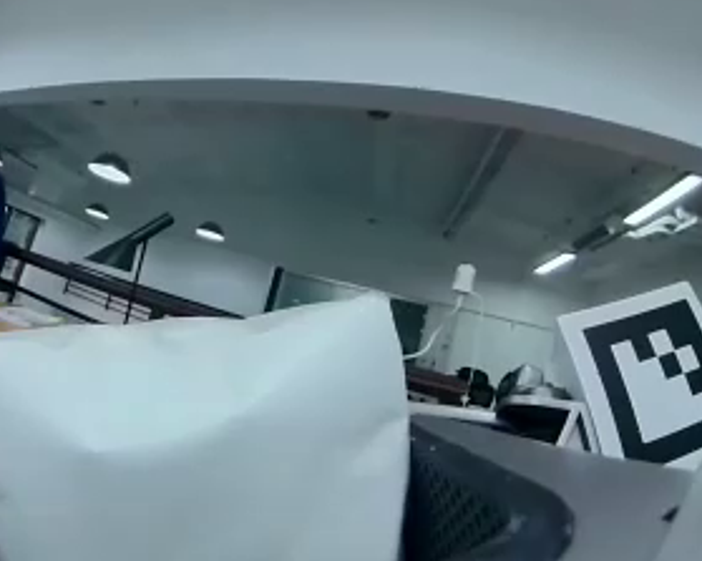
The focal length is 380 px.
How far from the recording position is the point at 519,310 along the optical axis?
23.558ft

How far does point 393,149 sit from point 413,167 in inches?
19.17

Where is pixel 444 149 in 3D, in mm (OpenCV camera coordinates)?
(1199, -1556, 4795)

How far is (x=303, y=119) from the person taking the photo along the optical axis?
4521 millimetres

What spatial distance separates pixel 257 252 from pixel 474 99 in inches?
238.96

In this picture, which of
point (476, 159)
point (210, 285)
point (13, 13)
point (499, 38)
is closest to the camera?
point (499, 38)

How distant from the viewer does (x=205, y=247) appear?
723.7 centimetres

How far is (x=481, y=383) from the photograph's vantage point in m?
3.67

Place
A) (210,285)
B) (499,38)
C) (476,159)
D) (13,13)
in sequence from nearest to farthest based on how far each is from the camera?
(499,38), (13,13), (476,159), (210,285)

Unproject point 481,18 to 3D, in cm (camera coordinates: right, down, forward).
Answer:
(73.2, -122.1, 173.1)

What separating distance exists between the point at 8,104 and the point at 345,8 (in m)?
2.69

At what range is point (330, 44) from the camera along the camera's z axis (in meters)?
1.73

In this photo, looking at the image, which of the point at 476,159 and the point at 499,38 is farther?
the point at 476,159

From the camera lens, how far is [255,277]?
722.3 cm

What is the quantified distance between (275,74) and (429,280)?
592.8 cm

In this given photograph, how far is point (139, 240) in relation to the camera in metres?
1.00

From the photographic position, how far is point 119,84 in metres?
1.78

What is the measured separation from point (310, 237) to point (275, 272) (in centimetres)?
94.7

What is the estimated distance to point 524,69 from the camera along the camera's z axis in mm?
1677

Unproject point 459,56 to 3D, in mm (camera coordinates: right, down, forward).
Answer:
(562, -995, 1695)

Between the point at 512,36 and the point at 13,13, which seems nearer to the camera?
the point at 512,36

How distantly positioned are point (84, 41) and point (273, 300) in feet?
18.63

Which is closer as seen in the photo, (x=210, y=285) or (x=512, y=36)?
(x=512, y=36)
